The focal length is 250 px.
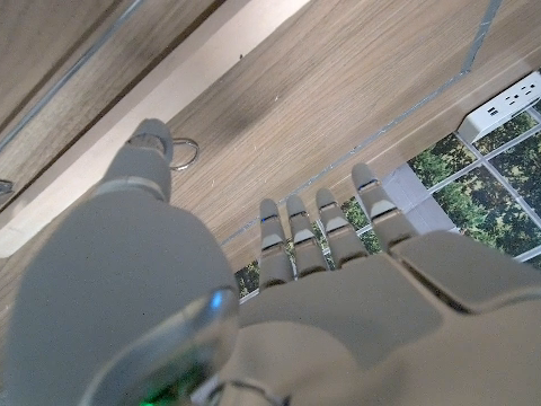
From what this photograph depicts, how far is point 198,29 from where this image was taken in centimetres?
15.7

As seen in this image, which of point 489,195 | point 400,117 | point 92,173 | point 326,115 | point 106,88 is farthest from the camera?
point 489,195

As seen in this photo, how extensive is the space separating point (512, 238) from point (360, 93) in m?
0.50

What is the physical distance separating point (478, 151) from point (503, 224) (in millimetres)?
162

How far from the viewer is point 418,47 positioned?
0.29 metres

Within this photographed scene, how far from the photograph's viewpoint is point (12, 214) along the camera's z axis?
0.20 meters

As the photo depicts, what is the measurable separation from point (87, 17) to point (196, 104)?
0.280ft

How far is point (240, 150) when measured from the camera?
0.29 metres

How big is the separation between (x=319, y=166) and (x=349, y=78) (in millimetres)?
161

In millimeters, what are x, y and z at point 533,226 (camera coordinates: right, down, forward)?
(545, 45, 524)

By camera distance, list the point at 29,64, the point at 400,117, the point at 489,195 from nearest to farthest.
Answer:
the point at 29,64, the point at 400,117, the point at 489,195

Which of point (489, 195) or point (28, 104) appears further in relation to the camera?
point (489, 195)

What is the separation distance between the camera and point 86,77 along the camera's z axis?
157 mm

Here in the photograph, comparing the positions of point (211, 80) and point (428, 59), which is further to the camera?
point (428, 59)

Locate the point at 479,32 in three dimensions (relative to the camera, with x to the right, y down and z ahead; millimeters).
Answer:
(257, -192, 316)

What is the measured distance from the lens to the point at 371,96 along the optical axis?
1.056ft

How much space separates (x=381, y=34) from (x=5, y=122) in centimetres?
30.2

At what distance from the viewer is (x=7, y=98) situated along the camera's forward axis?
0.15m

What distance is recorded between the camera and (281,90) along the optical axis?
9.54 inches

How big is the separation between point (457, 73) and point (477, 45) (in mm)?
42

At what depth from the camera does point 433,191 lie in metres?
0.61

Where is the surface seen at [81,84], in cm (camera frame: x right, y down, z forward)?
(-11.9, -6.9, 15.9)

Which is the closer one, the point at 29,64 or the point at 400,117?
the point at 29,64
